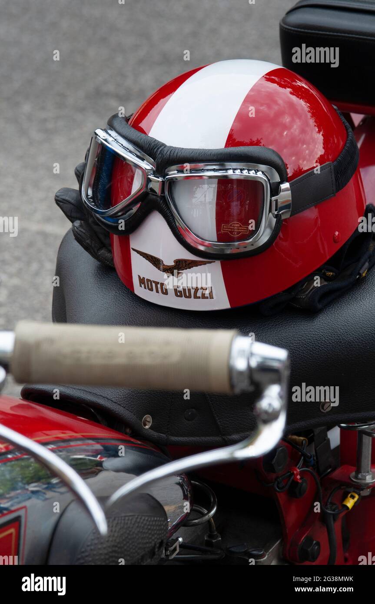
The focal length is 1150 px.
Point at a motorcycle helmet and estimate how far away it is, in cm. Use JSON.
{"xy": [226, 187], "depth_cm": 93.8}
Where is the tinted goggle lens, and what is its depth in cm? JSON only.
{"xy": [219, 207], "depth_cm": 94.6}
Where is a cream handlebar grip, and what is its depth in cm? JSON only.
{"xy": [124, 357], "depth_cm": 73.3}
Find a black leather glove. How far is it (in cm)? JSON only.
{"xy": [84, 222], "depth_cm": 107.0}
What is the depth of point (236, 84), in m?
0.990
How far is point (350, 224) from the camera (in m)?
1.027
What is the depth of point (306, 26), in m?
1.185
